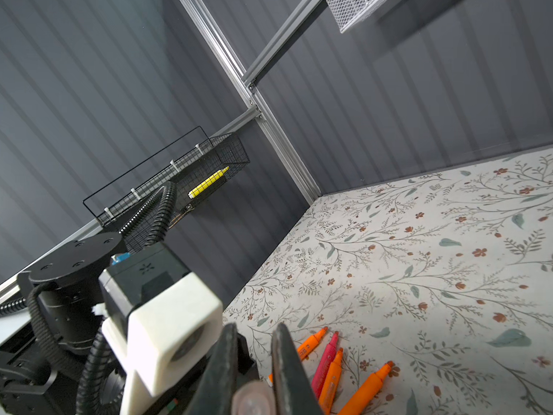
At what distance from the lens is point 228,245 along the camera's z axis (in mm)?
742

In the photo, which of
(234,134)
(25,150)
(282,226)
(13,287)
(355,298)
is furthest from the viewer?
(282,226)

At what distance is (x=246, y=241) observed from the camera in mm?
776

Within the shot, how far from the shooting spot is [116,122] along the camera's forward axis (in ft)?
1.98

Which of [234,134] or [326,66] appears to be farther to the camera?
[234,134]

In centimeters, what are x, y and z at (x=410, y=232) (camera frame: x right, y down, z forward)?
(24.8, 4.3, 48.0)

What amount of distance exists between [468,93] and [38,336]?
0.69 meters

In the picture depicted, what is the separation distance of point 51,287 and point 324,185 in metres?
0.85

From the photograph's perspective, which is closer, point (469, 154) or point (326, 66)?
point (469, 154)

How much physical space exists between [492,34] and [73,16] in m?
0.92

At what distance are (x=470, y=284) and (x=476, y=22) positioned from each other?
1.342 ft

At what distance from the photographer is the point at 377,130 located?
661 millimetres

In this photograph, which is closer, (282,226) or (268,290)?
(268,290)

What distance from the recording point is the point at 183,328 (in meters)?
0.09

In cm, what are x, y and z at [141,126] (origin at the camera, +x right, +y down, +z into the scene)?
(-37.7, -20.9, 63.6)

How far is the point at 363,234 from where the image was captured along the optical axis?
1.850 ft

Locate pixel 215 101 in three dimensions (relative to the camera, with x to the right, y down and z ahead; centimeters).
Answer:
(-20.4, -32.4, 77.1)

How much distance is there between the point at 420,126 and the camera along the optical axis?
0.59 m

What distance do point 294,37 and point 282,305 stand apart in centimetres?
62.4

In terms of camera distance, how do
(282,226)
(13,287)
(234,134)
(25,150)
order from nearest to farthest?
(13,287), (25,150), (234,134), (282,226)

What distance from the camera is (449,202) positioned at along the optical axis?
1.584 feet

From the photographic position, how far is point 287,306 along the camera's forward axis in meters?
0.52

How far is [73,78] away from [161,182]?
0.32m
